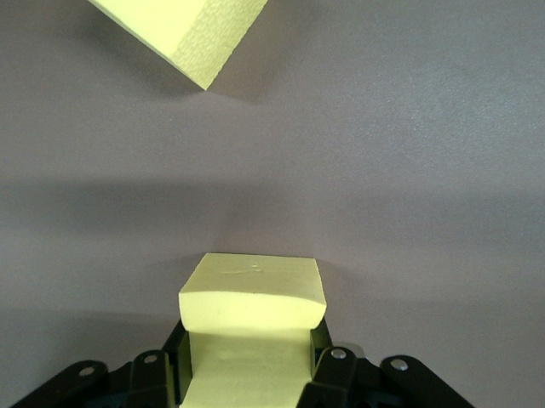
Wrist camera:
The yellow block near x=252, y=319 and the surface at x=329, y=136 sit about 10 cm from each other.
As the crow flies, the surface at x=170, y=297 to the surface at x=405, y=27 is 20 cm.
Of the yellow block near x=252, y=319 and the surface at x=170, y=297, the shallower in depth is the yellow block near x=252, y=319.
